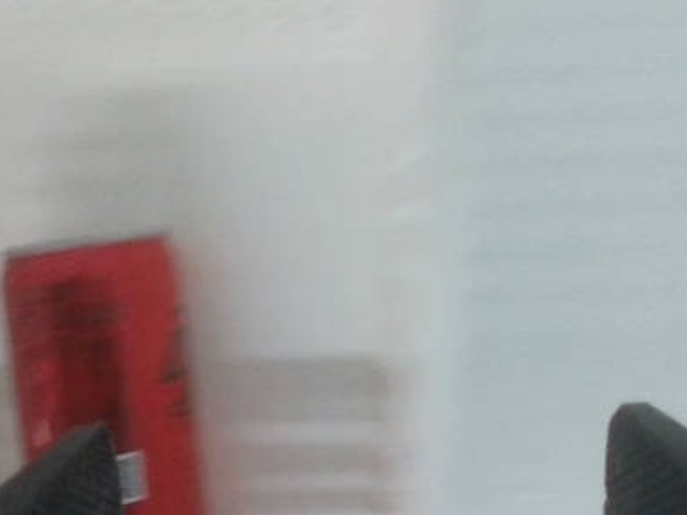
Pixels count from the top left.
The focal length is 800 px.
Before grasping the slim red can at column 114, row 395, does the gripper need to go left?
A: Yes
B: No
A

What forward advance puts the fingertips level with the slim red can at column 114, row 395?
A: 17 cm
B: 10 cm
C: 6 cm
B

